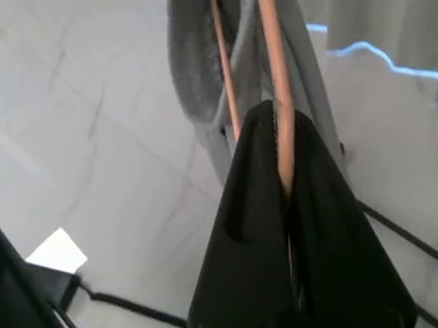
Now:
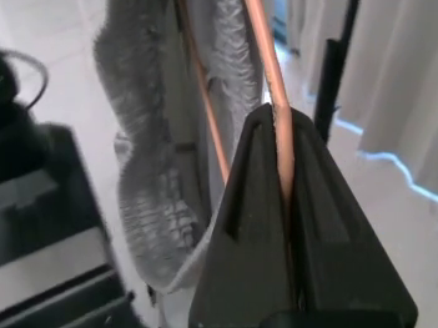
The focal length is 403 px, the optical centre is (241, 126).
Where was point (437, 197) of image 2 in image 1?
[423, 72]
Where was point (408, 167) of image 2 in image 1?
[384, 51]
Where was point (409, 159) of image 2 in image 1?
[383, 44]
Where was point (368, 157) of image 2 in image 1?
[340, 54]
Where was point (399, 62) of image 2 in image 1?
out of view
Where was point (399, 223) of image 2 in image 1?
[392, 114]
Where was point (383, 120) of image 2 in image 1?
[344, 10]
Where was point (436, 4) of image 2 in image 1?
out of view
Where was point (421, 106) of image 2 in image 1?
out of view
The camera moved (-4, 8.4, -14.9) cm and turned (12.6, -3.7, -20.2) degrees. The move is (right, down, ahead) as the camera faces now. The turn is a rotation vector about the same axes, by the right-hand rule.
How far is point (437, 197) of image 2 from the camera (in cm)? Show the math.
Same point in image 1: (423, 72)
Lens distortion: small
With the camera's turn undone = (423, 72) rotated by (-12.6, 3.7, 20.2) degrees = (449, 233)
Parallax in y = 233 - 197 = 36 px
Pixels from centre = 233 - 126 = 107 px
Depth = (focal length * move down - pixels from centre * move ahead) / parallax = (403 * 8.4 - 107 * (-14.9)) / 36 = (3385.2 - (-1594.3)) / 36 = 4979.5 / 36 = 138.3 cm
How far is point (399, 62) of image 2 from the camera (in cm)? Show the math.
Same point in image 1: out of view, so can't triangulate
Estimated depth: about 135.3 cm
